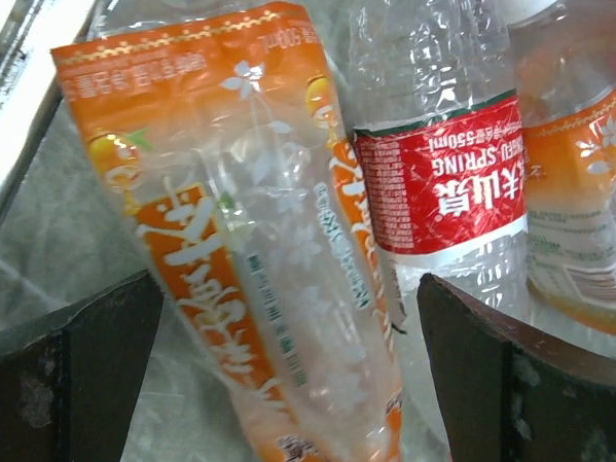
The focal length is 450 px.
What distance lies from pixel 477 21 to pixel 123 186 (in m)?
0.137

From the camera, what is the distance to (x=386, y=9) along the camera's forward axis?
0.155m

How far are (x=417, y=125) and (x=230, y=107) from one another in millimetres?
72

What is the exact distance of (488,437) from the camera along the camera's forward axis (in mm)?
92

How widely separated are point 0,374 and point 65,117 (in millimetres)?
98

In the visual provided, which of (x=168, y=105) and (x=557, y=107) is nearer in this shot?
(x=168, y=105)

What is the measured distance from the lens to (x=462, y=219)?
0.159 metres

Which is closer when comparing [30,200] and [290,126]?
[290,126]

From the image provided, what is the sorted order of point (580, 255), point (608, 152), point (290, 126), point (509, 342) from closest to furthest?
point (509, 342) < point (290, 126) < point (608, 152) < point (580, 255)

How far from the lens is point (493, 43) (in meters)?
0.162

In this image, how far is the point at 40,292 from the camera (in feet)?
0.484

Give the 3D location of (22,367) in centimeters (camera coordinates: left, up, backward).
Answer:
(5.0, -2.4, -7.7)

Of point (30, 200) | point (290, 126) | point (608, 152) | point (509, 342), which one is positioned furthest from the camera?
point (608, 152)

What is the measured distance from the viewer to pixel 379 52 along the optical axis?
0.156 m

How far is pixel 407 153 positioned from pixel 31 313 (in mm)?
140

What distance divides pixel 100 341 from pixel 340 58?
0.465 ft

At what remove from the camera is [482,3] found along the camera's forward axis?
0.161 metres

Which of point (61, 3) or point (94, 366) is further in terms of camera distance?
point (61, 3)

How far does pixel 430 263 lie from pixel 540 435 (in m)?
0.094

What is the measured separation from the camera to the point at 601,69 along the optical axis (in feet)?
0.580

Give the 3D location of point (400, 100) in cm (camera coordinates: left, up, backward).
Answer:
(-3.2, 4.6, -15.4)

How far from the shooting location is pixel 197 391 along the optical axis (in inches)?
7.07

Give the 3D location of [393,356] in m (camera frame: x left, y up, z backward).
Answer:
(-0.029, -0.043, -0.152)
